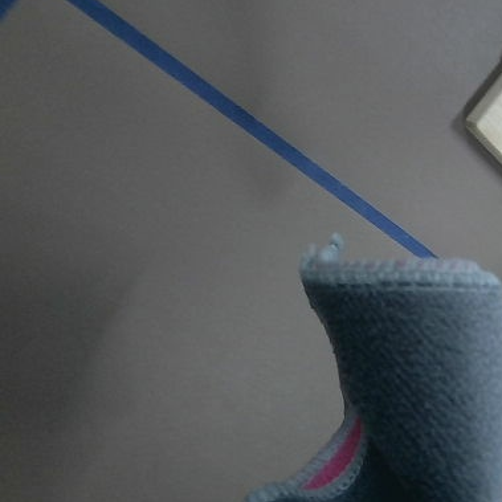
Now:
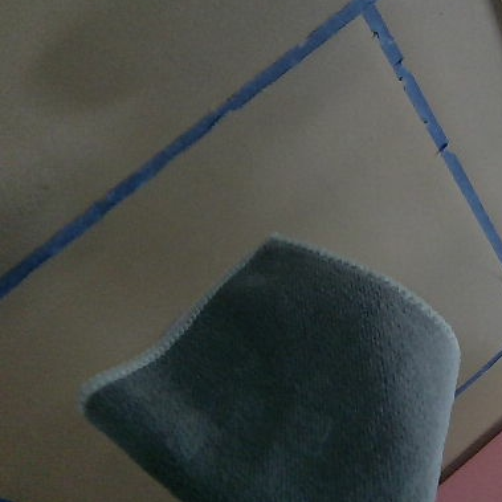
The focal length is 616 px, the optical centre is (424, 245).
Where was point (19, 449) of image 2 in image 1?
out of view
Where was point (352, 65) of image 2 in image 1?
out of view
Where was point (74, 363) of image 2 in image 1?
out of view
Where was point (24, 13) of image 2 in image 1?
[317, 413]
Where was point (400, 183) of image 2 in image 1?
out of view
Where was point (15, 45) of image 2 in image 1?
[314, 432]
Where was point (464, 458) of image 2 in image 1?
out of view
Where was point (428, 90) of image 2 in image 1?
out of view
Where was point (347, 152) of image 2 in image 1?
out of view
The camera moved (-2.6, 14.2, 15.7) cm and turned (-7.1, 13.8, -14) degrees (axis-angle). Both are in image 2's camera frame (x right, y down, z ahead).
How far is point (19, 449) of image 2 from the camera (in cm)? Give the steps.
In image 1: out of view, so can't triangulate
Estimated depth ≈ 40.2 cm
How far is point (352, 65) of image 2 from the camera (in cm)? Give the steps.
In image 1: out of view, so can't triangulate
Estimated depth ≈ 38.4 cm
